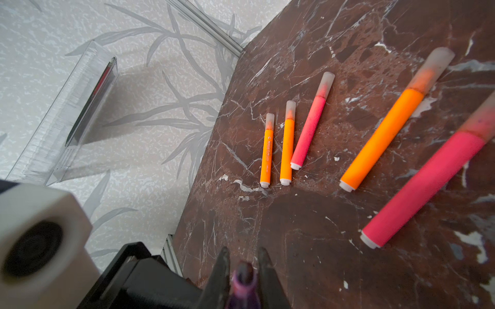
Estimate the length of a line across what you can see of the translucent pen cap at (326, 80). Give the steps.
Actual span ≈ 3.4 cm
Endpoints: (321, 96), (330, 72)
Apparent span = √((330 - 321)² + (96 - 72)²) = 26 px
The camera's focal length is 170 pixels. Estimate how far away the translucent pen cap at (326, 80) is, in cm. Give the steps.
Depth = focal length · actual span / apparent span = 170 · 3.4 / 26 = 22.2 cm
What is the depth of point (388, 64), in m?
0.19
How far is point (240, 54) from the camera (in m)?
0.69
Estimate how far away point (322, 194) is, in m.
0.20
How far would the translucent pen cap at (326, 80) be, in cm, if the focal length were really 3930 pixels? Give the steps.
Depth = focal length · actual span / apparent span = 3930 · 3.4 / 26 = 513.9 cm
